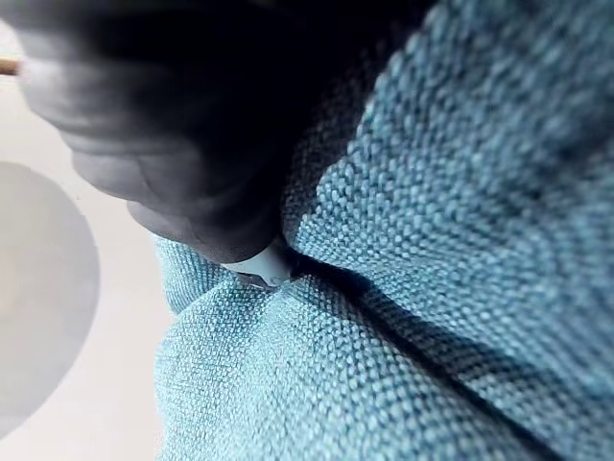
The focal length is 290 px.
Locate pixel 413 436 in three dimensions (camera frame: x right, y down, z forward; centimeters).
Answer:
(2.3, 3.9, 5.8)

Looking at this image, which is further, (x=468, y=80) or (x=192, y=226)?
(x=192, y=226)

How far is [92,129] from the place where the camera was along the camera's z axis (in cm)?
5.1

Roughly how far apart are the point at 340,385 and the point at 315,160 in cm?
5.2

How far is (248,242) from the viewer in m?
0.071

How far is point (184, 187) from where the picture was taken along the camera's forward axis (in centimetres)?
5.8

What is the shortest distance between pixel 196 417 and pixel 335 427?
52 millimetres

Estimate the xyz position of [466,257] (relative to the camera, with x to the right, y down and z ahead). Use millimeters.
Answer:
(33, 3, 58)

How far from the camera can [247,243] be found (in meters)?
0.071

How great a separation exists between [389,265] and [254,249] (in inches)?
1.31

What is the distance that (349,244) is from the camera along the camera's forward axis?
68mm

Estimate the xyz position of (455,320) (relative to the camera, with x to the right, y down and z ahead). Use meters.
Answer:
(0.035, 0.018, 0.065)

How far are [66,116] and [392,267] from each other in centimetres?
7.2

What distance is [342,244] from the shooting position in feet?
0.224

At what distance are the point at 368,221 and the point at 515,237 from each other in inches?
1.02

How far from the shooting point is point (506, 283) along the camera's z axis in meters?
0.054

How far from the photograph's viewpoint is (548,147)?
40mm

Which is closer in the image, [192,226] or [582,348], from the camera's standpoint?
[582,348]

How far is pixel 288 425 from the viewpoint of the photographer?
0.246 feet

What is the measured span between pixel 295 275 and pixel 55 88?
0.065 meters

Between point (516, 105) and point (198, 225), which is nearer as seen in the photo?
point (516, 105)
